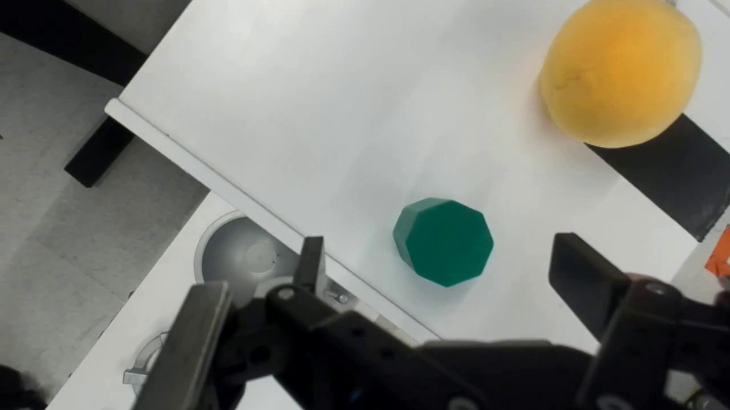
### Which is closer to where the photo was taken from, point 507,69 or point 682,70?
Point 682,70

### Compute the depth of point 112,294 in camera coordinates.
Roughly 101.2cm

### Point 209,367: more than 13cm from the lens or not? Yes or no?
No

